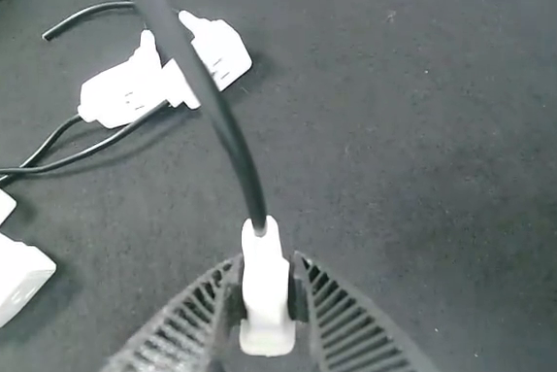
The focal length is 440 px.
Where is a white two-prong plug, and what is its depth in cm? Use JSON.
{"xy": [265, 298], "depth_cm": 12.3}
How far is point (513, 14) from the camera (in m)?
0.247
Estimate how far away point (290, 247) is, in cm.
22.9
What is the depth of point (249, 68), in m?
0.275
